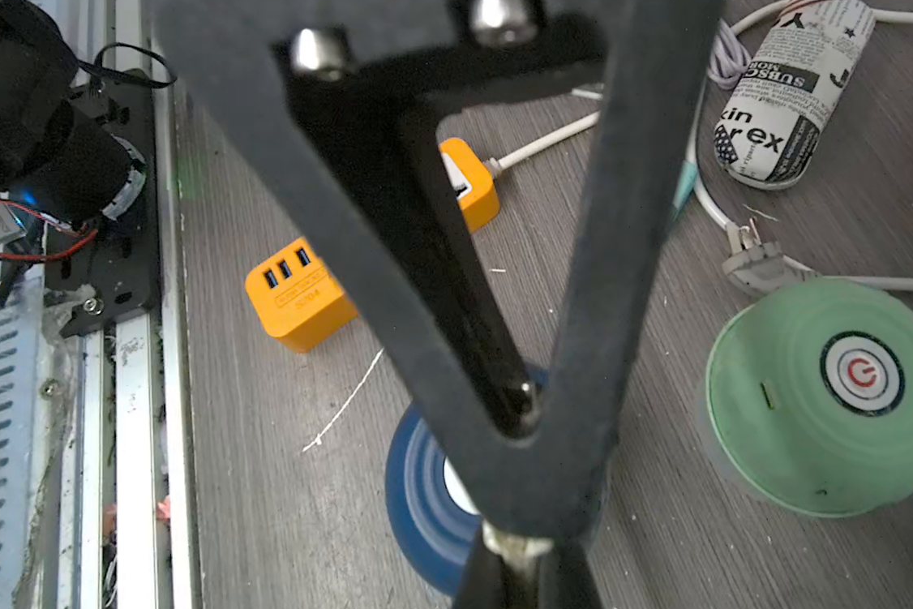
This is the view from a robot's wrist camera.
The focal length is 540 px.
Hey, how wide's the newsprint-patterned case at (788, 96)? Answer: 5.8 centimetres.
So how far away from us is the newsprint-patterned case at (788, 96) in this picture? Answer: 33.1 centimetres.
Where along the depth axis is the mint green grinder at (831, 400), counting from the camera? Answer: 19.7 centimetres.
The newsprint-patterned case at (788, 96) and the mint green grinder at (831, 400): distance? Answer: 19.6 centimetres.
